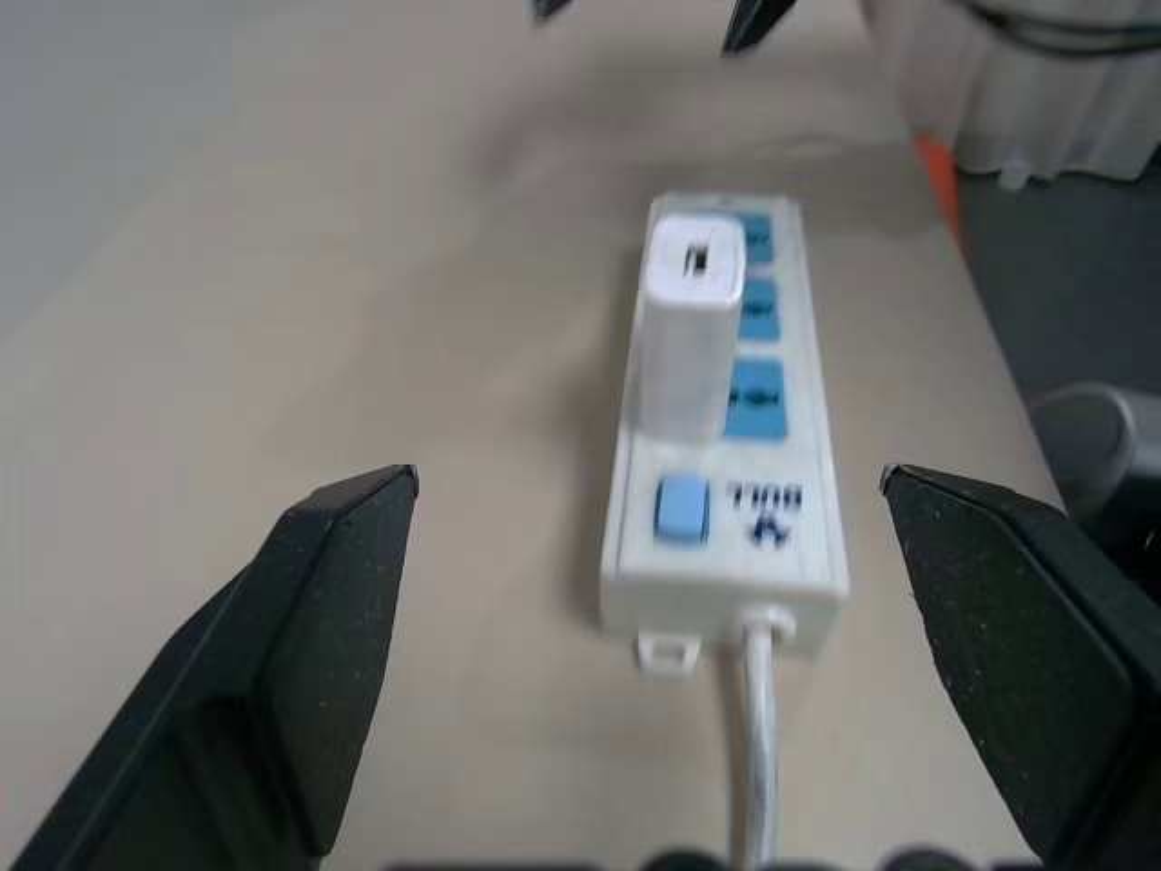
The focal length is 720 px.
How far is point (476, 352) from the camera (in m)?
0.225
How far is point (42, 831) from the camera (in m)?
0.050
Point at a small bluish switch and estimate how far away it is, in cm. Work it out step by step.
Location: (679, 510)
Endpoints: (655, 508), (708, 508)
Apparent size = 708 - 655 = 53 px
Physical size ≈ 1.1 cm
Distance from the camera = focal length × physical size / apparent size = 720 × 1.1 / 53 = 14.9 cm
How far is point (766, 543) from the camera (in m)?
0.152
